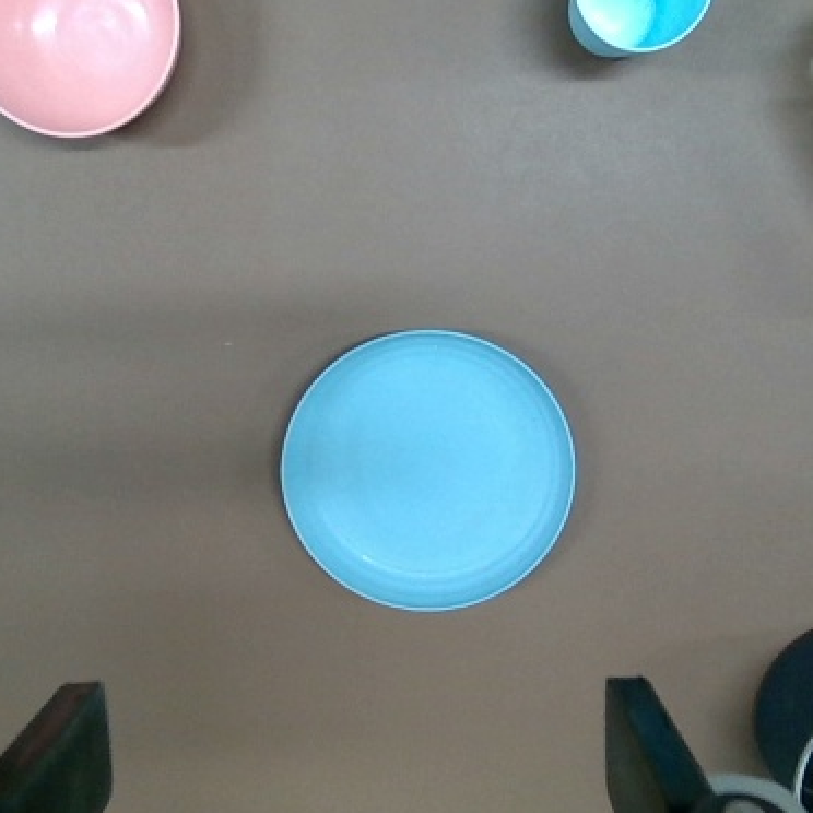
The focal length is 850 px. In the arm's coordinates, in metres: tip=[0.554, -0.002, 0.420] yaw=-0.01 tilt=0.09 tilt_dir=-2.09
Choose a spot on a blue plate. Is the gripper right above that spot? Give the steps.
Blue plate: at (427, 468)
Going straight down, the gripper lands at: (421, 349)
Error right in the image ≈ 0.003 m
Error up in the image ≈ -0.085 m
Image right, in the arm's axes = (cos(yaw), sin(yaw)) = (cos(-0.01), sin(-0.01)) = (1.000, -0.010)
Image up, in the arm's axes = (-sin(yaw), cos(yaw)) = (0.010, 1.000)
Move = error right · image right + error up · image up = 0.003 · (1.000, -0.010) + (-0.085) · (0.010, 1.000) = (0.002, -0.085) m
Target = tip + move = (0.554, -0.002) + (0.002, -0.085) = (0.556, -0.087) m
Length of the move = √(0.002² + (-0.085)²) = 0.085 m
Lined up (within 0.02 m)? 0.085 ≥ 0.02, so no
